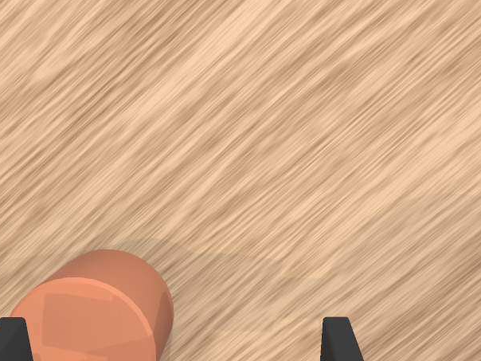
- depth at the cylinder: 13.4 cm
- jaw alignment to the cylinder: left by 2.6 cm, then up by 0.2 cm
